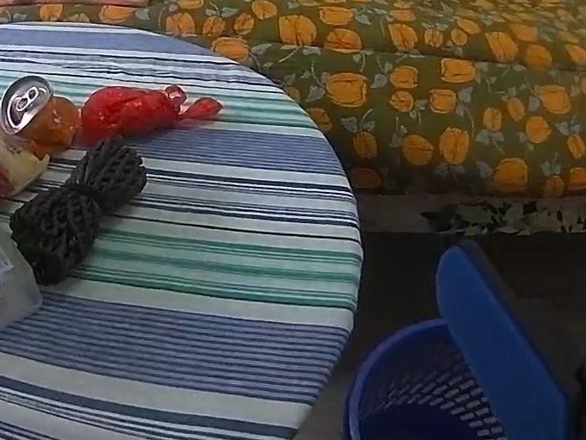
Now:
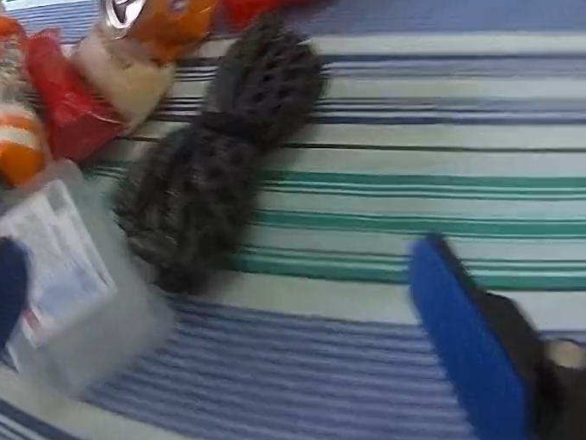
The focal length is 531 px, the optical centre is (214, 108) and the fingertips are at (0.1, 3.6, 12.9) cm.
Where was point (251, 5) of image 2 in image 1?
[103, 130]
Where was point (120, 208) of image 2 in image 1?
[14, 229]
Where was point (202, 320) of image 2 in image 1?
[56, 303]
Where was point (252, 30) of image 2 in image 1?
[104, 143]
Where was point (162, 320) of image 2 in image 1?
[33, 299]
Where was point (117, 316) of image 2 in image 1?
[10, 289]
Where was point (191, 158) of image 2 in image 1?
[65, 204]
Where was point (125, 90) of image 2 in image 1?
[15, 167]
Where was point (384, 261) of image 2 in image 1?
[170, 280]
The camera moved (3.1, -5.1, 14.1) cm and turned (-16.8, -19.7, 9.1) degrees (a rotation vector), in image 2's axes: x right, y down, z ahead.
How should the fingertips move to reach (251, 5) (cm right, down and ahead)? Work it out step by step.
In image 1: (103, 130)
Lens distortion: too large to triangulate
Depth by eye: about 29.0 cm
Right of the camera = (x - centre x) * depth / focal length = (251 - 214) * 29.0 / 531 = 2.0 cm
Down from the camera = (y - centre y) * depth / focal length = (5 - 108) * 29.0 / 531 = -5.6 cm
From the fingertips = (right, down, depth) - fingertips = (2.0, -5.6, 29.0) - (0.1, 3.6, 12.9) = (1.9, -9.2, 16.1) cm
Would the fingertips close on that exact spot? no
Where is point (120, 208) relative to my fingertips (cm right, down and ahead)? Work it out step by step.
In image 1: (14, 229)
Lens distortion: too large to triangulate
Depth by eye: about 20.1 cm
Right of the camera = (x - centre x) * depth / focal length = (120 - 214) * 20.1 / 531 = -3.6 cm
Down from the camera = (y - centre y) * depth / focal length = (208 - 108) * 20.1 / 531 = 3.8 cm
From the fingertips = (right, down, depth) - fingertips = (-3.6, 3.8, 20.1) - (0.1, 3.6, 12.9) = (-3.7, 0.2, 7.2) cm
Would the fingertips close on that exact spot? no
